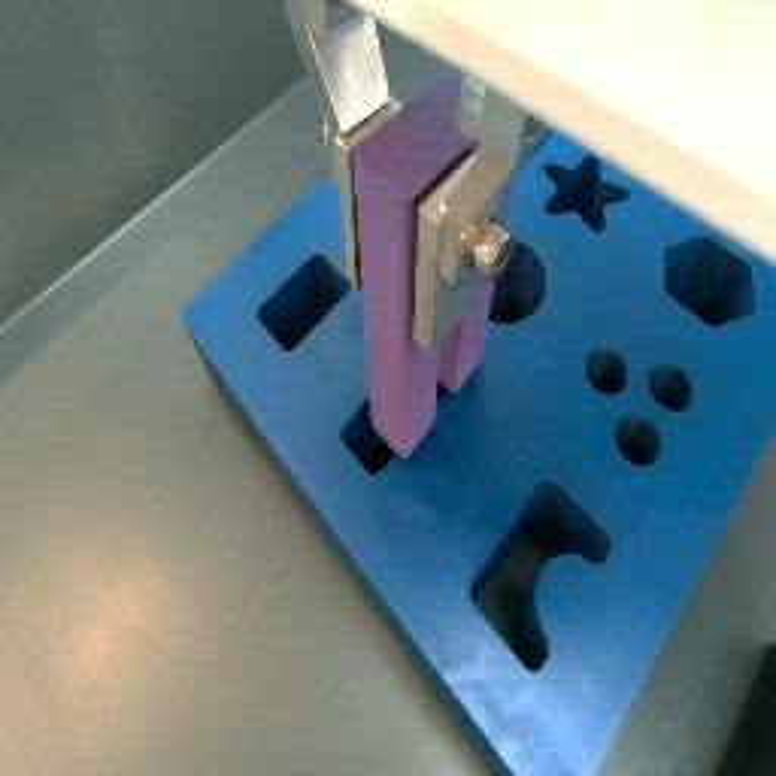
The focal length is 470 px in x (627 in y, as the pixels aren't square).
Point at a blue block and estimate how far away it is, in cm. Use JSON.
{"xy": [562, 513], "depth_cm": 19.5}
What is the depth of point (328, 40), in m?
0.115
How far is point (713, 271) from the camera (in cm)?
23.7
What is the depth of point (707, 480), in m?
0.183
